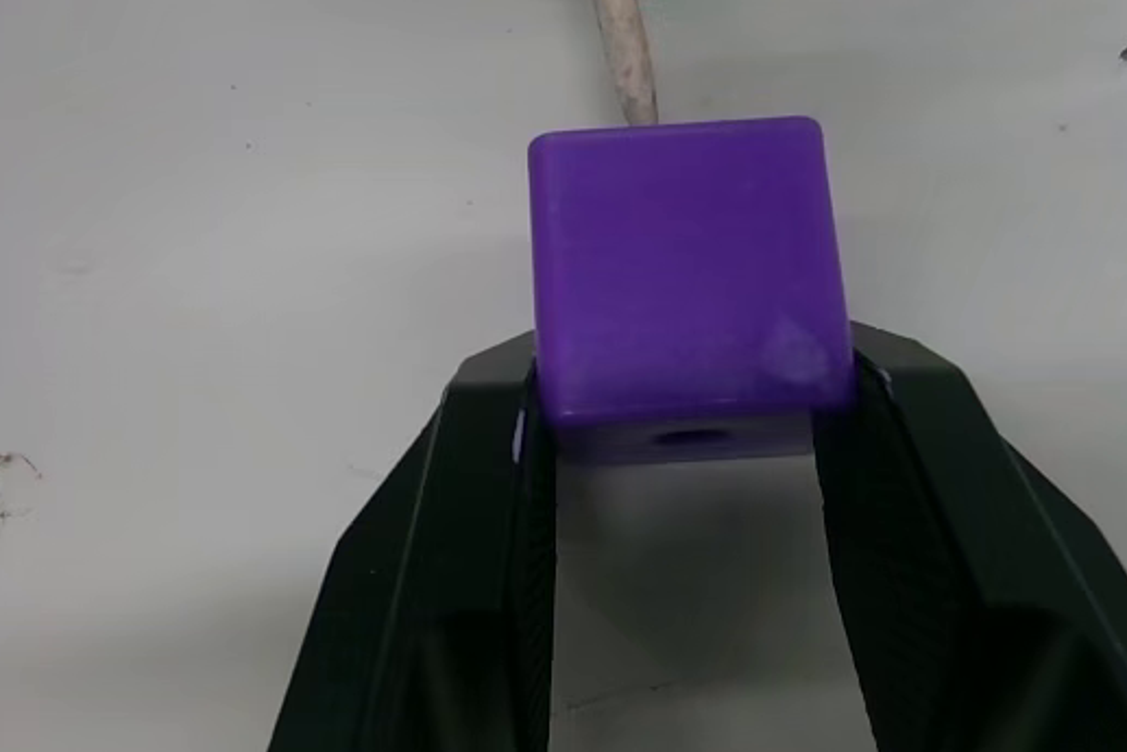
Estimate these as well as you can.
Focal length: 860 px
estimated width of the purple cube:
2.8 cm
depth of the purple cube:
7.8 cm
